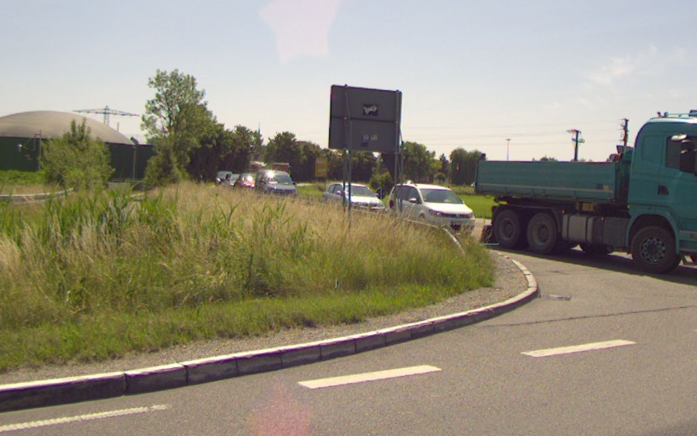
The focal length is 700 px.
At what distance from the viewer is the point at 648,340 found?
26.5ft

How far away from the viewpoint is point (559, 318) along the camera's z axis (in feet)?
31.4

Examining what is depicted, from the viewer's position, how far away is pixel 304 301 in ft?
27.2

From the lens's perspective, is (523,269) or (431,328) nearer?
(431,328)

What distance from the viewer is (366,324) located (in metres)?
7.91

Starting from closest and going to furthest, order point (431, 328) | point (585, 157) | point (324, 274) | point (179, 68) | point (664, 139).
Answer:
point (431, 328) → point (324, 274) → point (664, 139) → point (585, 157) → point (179, 68)

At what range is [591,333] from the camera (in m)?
8.56

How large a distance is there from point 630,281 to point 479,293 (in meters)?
4.18

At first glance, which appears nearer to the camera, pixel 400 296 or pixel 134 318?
pixel 134 318

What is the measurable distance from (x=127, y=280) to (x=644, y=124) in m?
12.6

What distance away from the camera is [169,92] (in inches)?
2595

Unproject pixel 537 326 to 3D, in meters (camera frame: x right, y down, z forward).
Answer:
(2.31, 1.28, 8.81)

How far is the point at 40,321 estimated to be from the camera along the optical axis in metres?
6.60

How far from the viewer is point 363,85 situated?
18684 mm

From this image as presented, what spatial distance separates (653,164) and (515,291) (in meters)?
6.80

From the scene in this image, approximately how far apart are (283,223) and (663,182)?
28.0ft

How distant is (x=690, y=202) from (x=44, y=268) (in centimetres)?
1286

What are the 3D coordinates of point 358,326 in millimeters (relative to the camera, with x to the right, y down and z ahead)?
(99, 1157, 7870)

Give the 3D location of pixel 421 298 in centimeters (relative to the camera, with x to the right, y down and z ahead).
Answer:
(102, 107, 993)

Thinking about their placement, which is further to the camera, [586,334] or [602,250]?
[602,250]

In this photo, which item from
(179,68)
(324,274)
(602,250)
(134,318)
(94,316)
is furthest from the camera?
(179,68)

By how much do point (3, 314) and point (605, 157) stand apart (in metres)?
14.0

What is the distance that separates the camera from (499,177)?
65.6ft
